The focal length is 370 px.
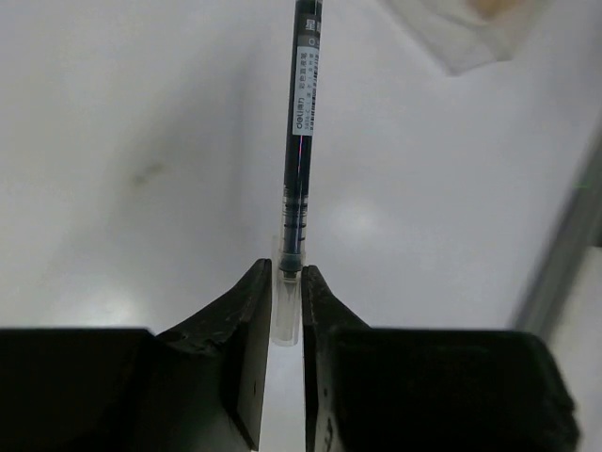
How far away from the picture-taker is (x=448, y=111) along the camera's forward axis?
35.7 cm

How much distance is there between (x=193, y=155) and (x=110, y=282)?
108mm

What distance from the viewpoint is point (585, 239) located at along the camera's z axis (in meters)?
0.434

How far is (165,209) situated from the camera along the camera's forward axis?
26.9 centimetres

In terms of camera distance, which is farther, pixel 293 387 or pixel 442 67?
pixel 442 67

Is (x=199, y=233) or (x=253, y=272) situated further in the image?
(x=199, y=233)

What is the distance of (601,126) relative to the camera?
43.7 cm

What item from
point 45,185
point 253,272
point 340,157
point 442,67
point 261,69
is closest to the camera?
point 253,272

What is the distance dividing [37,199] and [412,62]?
0.324 m

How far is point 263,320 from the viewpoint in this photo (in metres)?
0.116

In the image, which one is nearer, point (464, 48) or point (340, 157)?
point (340, 157)

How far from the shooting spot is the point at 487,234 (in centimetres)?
37.9

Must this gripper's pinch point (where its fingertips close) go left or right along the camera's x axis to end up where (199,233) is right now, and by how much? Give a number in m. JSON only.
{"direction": "left", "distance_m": 0.070}

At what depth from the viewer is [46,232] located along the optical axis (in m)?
0.243

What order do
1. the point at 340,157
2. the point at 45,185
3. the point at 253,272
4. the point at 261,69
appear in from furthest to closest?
1. the point at 340,157
2. the point at 261,69
3. the point at 45,185
4. the point at 253,272

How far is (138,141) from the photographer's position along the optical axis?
262mm

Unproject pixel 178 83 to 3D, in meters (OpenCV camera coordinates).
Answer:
(-0.090, -0.107, 0.270)

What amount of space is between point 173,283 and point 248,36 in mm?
199

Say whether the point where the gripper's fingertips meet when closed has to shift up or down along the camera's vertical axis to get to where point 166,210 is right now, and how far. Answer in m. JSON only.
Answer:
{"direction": "up", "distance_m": 0.030}

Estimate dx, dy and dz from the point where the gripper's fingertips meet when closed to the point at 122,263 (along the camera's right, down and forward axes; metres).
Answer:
(-0.120, 0.007, 0.111)

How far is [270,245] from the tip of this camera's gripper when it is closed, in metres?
0.150

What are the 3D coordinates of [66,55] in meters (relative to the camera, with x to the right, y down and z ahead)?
(-0.157, -0.117, 0.245)

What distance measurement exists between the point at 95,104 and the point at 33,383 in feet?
0.882

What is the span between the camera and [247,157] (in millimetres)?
290

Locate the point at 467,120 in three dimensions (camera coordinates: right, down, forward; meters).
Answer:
(0.166, -0.109, 0.366)

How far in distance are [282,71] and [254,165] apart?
8.0cm

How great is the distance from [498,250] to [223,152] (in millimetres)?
296
